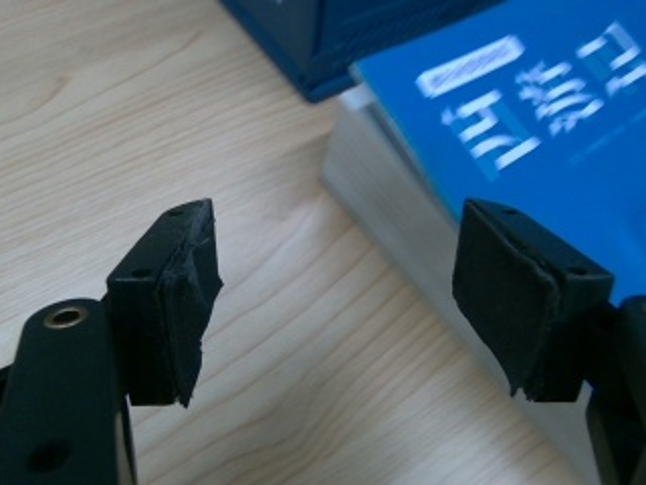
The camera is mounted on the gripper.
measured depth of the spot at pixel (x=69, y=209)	15.7 centimetres
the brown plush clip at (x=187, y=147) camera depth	no brown plush clip in this image
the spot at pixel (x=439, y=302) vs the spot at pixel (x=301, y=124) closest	the spot at pixel (x=439, y=302)
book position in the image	(x=574, y=110)
